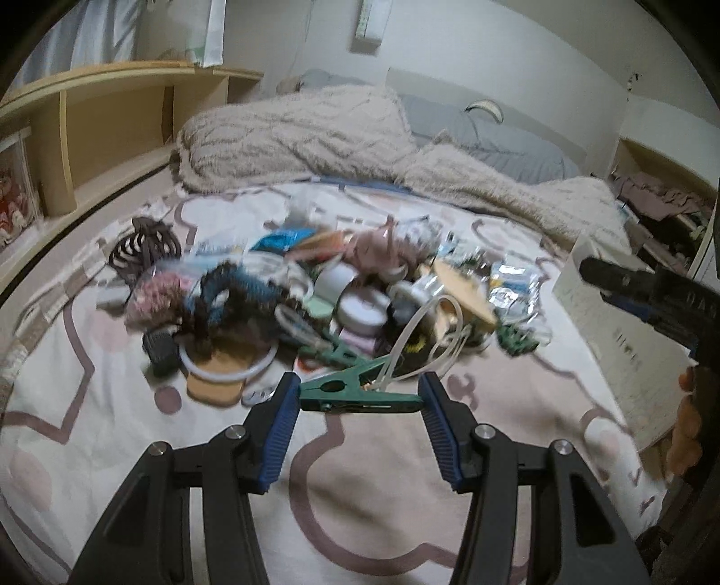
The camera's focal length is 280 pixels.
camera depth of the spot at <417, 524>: 12.6 centimetres
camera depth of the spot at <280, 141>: 48.0 centimetres
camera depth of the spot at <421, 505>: 13.6 centimetres
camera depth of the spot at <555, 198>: 59.0 centimetres
